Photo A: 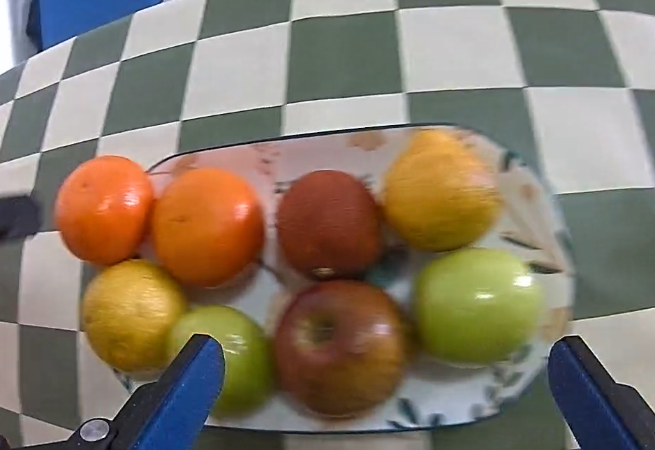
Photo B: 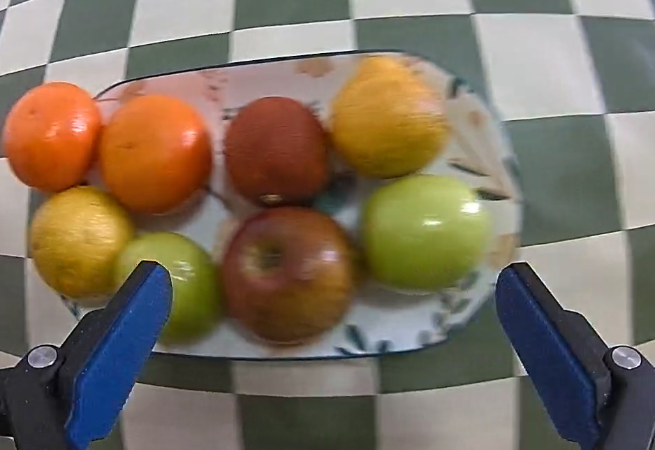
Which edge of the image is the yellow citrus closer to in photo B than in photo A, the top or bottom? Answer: top
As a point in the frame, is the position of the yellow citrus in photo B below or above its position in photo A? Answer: above
